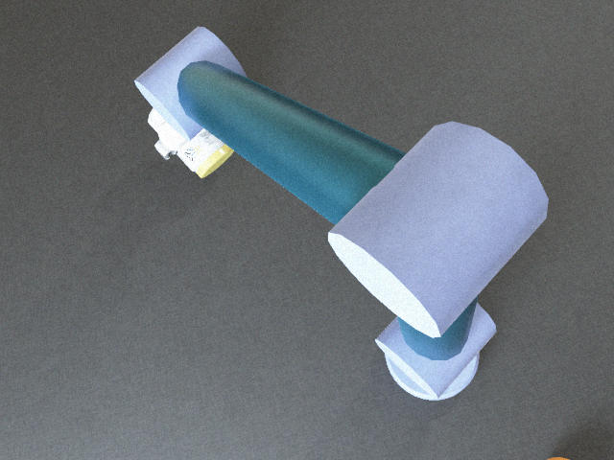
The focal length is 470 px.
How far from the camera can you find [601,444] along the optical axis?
62.9 cm

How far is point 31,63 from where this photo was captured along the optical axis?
1171 mm

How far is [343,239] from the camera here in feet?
0.993

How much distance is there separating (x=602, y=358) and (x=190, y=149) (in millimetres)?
715

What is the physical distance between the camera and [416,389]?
667 mm

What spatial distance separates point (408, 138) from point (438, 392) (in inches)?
19.04

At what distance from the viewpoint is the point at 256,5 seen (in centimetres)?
110.0

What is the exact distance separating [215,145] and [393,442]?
0.554 meters

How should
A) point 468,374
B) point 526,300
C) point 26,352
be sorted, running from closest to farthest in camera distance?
point 468,374
point 526,300
point 26,352

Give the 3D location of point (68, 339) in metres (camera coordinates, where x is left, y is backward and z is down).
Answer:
(0.424, -0.843, 0.195)

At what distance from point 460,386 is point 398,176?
457mm

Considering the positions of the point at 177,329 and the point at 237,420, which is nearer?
the point at 237,420

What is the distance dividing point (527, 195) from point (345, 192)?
12.0cm

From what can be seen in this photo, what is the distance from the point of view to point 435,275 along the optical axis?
278mm

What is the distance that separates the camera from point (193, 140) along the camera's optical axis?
82.0 cm

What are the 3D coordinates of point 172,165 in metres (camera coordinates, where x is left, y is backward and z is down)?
(0.272, -0.958, -0.131)

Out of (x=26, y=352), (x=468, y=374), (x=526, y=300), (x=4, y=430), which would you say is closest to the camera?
(x=468, y=374)

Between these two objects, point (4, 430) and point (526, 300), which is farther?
point (4, 430)

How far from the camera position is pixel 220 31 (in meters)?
1.089

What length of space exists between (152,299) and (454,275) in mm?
675

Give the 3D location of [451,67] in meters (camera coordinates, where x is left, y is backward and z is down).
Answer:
(-0.281, -0.923, -0.316)

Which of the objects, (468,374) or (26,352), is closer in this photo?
(468,374)

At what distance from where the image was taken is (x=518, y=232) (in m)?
0.299
